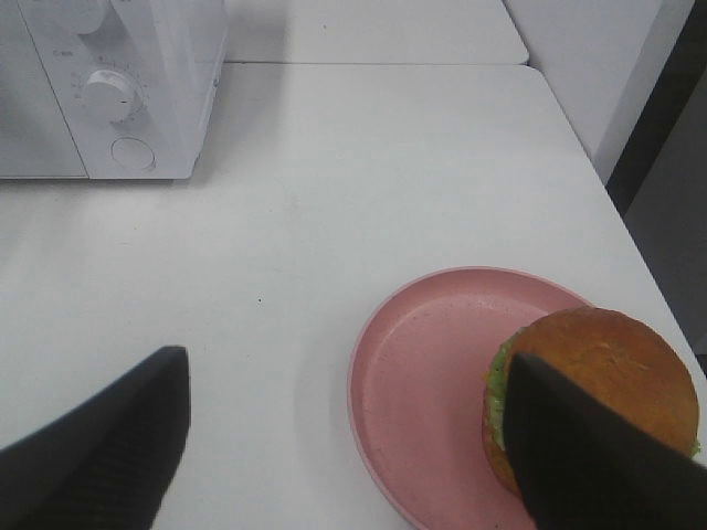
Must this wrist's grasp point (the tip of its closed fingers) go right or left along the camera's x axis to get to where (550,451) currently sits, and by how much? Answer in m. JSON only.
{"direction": "right", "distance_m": 0.035}

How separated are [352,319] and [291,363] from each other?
0.060 metres

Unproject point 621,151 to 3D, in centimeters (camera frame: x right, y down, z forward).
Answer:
(27.1, -9.5, 56.5)

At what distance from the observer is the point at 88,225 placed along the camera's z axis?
48.5cm

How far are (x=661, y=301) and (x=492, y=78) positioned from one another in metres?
0.346

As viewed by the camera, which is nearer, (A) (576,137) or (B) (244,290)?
(B) (244,290)

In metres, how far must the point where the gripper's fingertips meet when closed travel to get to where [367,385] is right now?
0.270

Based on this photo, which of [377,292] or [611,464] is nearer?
[611,464]

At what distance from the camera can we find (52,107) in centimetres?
44.8

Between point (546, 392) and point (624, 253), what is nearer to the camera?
point (546, 392)

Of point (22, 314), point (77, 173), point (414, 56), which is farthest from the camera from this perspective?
point (414, 56)

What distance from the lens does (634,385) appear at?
0.278m

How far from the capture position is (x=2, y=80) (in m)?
0.429

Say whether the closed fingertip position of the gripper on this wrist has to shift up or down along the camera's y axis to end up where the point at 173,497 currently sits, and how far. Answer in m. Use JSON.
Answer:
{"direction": "down", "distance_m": 0.120}

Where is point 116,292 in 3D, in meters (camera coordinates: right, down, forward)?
(-0.187, 0.037, 0.437)

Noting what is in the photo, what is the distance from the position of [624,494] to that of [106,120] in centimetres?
45.1

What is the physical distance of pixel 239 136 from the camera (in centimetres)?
58.1

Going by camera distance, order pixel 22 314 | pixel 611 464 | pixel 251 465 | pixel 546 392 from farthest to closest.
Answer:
1. pixel 22 314
2. pixel 251 465
3. pixel 546 392
4. pixel 611 464

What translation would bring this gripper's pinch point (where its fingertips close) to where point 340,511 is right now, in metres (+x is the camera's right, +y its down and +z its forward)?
(-0.008, 0.127, 0.211)

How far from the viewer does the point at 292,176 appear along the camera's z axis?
540mm

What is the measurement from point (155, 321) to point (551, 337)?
11.12 inches

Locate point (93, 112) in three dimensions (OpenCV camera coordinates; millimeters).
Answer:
(-203, -104, 434)

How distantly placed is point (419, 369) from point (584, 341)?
5.04 inches

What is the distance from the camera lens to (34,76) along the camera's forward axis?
16.86 inches

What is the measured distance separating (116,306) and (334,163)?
0.244 meters

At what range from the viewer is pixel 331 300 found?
0.438 m

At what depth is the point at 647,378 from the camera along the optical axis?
0.279 m
